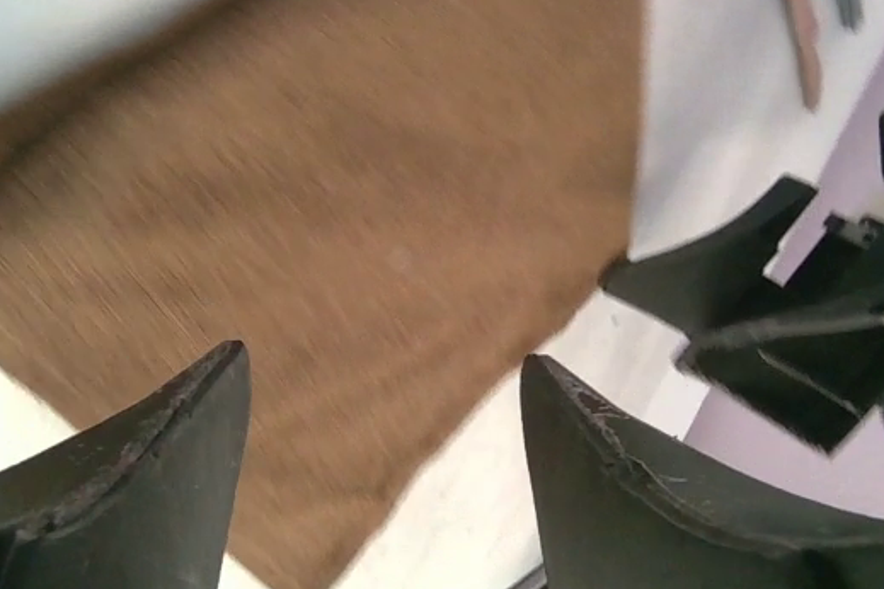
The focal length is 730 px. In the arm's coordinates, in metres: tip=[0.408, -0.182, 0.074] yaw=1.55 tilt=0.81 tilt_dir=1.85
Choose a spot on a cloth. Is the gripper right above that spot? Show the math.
Cloth: at (326, 182)
Going straight down, the gripper lands at: (208, 242)
Gap right in the image ≈ 0.039 m
Gap up in the image ≈ 0.002 m
Image right, in the arm's axes = (cos(yaw), sin(yaw)) = (cos(1.55), sin(1.55)) = (0.021, 1.000)
Image up, in the arm's axes = (-sin(yaw), cos(yaw)) = (-1.000, 0.021)
Move = gap right × image right + gap up × image up = 0.039 × (0.021, 1.000) + 0.002 × (-1.000, 0.021) = (-0.001, 0.039) m
Target = tip + move = (0.408, -0.182) + (-0.001, 0.039) = (0.407, -0.143) m
Distance to move = √((-0.001)² + 0.039²) = 0.039 m
Lined up (within 0.02 m)? 0.039 ≥ 0.02, so no
